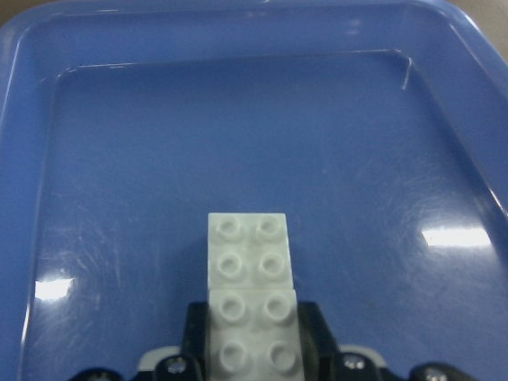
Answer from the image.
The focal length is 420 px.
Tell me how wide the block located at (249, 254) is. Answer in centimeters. 3.1 centimeters.
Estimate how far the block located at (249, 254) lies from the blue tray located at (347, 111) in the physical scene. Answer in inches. 4.6 inches.
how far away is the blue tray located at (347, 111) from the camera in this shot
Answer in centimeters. 23.5 centimeters.
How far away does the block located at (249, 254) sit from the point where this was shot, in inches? 6.3 inches.
